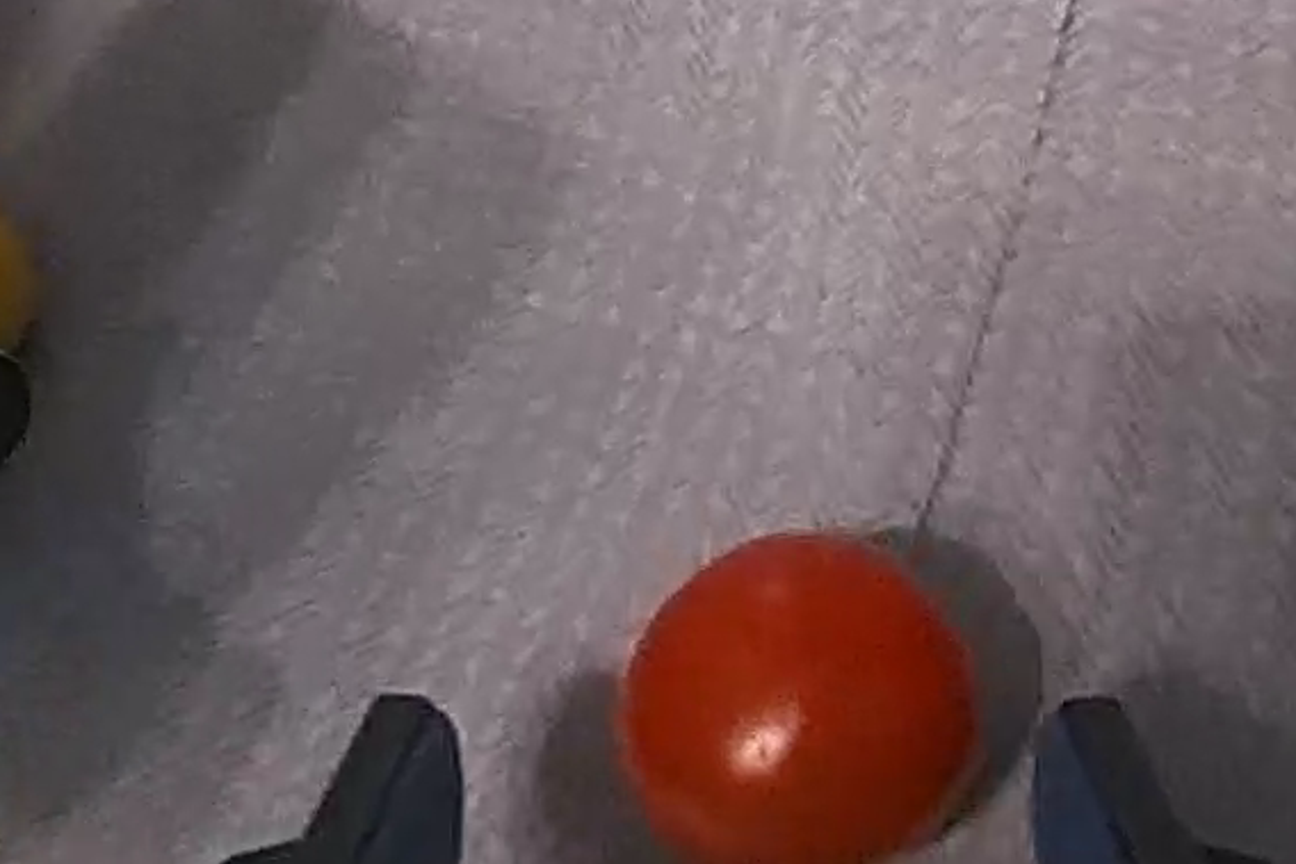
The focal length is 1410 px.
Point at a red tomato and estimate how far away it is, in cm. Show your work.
Position in the image: (797, 710)
Edges: (617, 730), (977, 690)
Size in the image = sqrt((977 - 617)^2 + (730 - 690)^2) = 362 px
Physical size: about 3.1 cm
Depth = focal length * physical size / size in the image = 1410 * 3.1 / 362 = 12.1 cm
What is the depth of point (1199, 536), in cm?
13.1
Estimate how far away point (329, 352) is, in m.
0.159
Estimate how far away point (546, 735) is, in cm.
13.6
